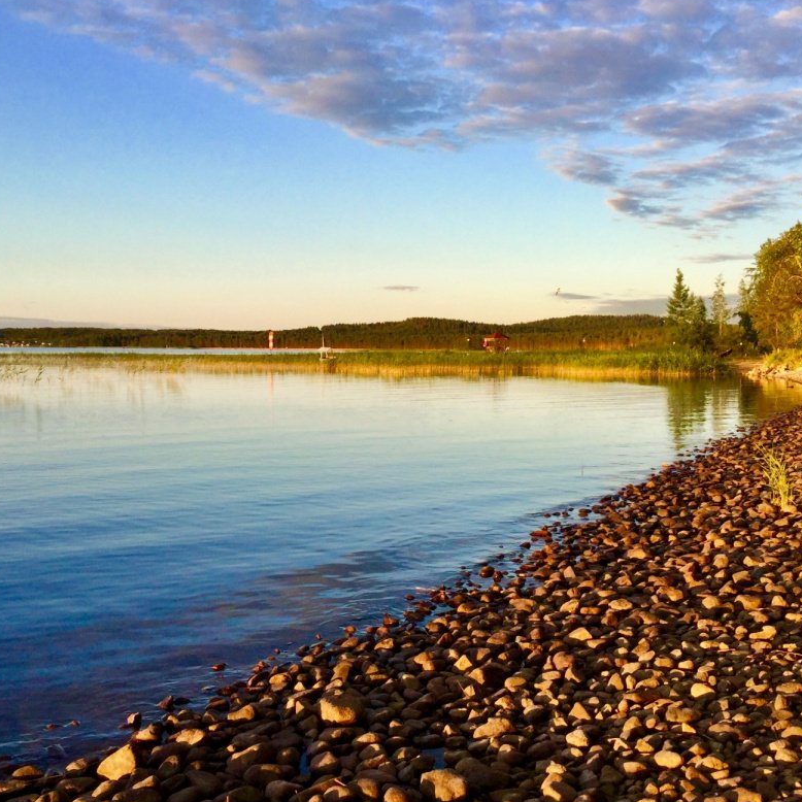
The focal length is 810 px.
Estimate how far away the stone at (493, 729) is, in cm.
762.5
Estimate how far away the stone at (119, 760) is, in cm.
714.6
